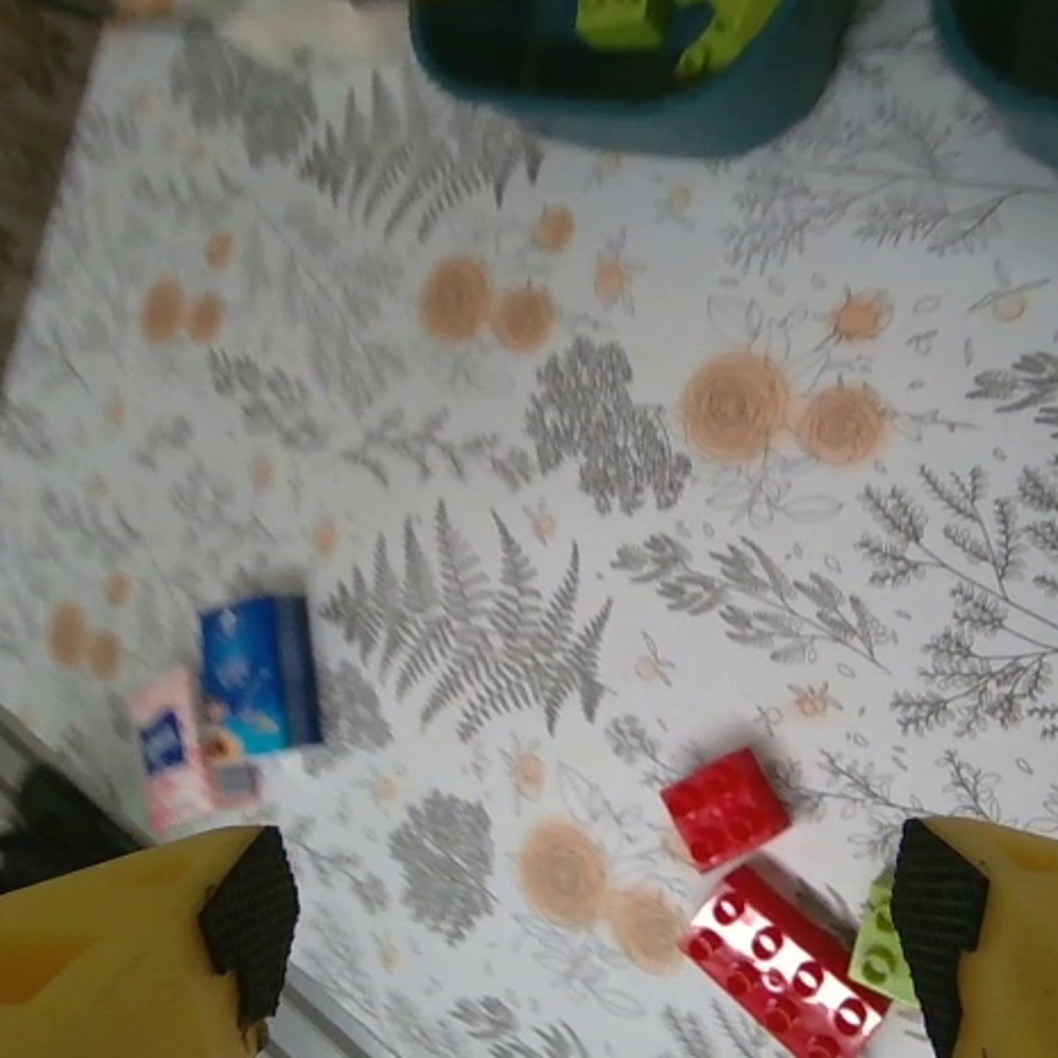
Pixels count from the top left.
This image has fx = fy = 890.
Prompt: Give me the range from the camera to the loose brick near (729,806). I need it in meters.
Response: 0.300m

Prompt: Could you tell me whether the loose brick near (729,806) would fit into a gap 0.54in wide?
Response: no

